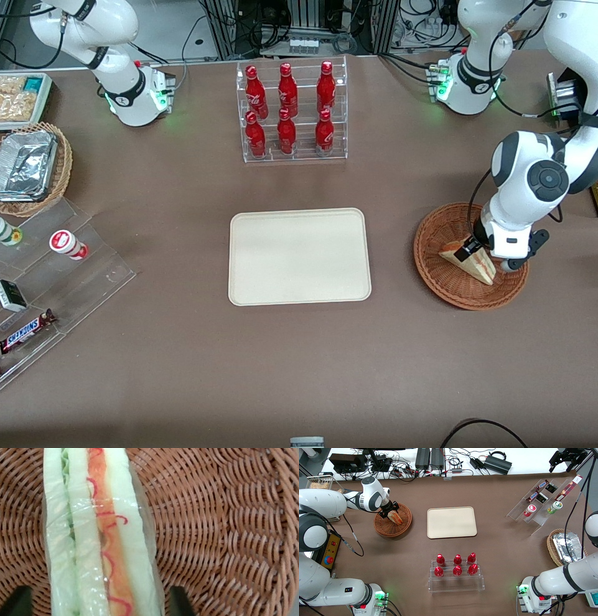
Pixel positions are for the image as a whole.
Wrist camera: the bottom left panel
Please report the distance between the fingertips and the sandwich @ (102, 558).
1.4 inches.
